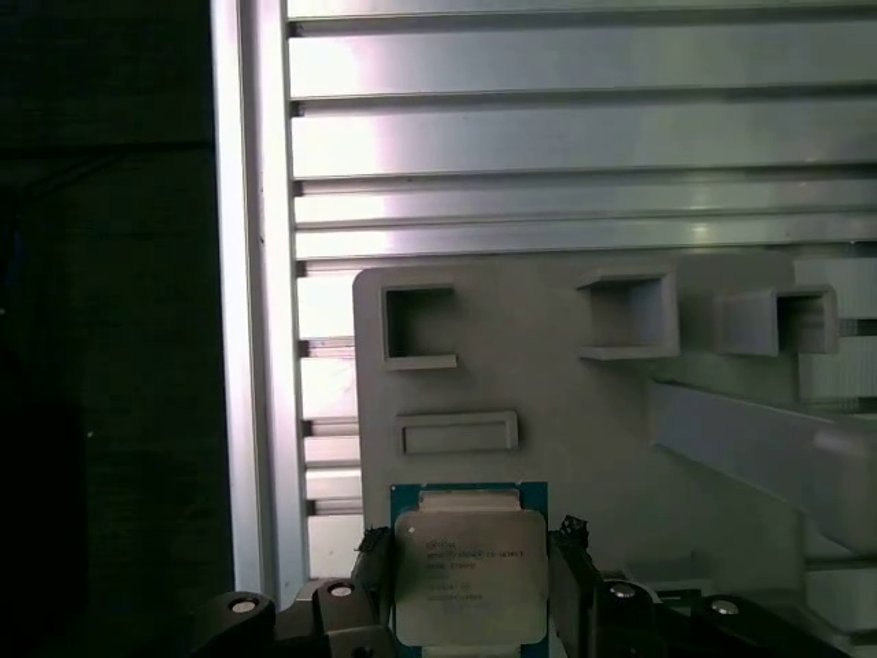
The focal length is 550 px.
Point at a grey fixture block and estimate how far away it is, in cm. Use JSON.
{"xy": [632, 298], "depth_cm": 25.9}
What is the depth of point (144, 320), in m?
1.11
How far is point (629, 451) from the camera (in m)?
0.27
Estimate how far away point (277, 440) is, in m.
0.27
